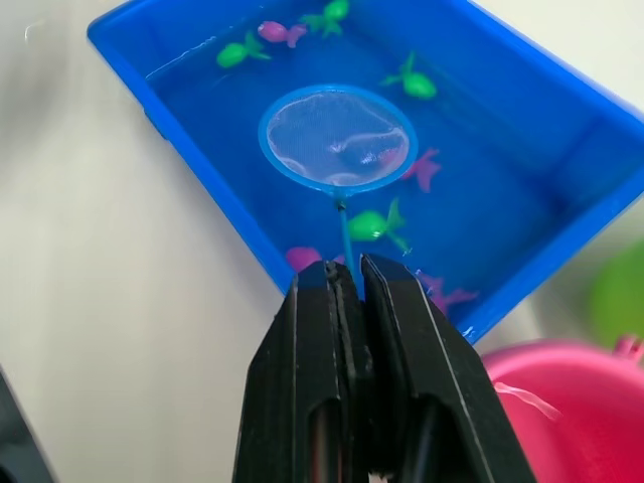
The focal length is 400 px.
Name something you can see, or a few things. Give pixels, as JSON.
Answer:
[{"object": "net", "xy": [338, 138]}]

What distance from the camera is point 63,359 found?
0.243 m

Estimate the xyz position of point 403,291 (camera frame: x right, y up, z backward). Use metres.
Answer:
(0.015, -0.009, -0.071)

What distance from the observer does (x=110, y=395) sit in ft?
0.761

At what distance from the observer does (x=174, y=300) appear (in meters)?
0.248

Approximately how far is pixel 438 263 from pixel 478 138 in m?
0.092

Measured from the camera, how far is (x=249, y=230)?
0.192 metres

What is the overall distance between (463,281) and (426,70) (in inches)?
6.02

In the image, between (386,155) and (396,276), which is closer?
(396,276)

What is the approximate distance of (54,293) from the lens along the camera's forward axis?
263 millimetres

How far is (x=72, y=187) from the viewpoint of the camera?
0.968ft

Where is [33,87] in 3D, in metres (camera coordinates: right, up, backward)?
(-0.250, 0.132, -0.337)

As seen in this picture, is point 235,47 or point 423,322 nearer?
point 423,322

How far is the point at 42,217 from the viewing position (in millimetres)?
289

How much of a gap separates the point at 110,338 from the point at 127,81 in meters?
0.161

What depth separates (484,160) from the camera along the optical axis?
250 mm

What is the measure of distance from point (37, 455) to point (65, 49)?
324 millimetres
